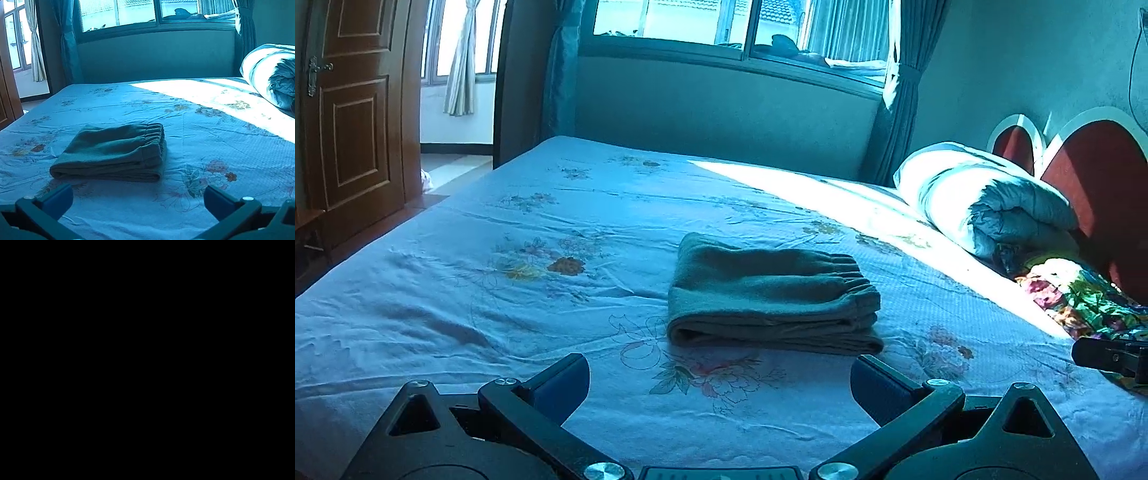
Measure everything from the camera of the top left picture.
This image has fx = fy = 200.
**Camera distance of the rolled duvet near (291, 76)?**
0.755 m

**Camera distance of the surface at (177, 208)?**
0.379 m

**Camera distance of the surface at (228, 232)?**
0.059 m

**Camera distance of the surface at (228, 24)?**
1.747 m

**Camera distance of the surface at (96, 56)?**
1.951 m

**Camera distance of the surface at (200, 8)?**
2.043 m

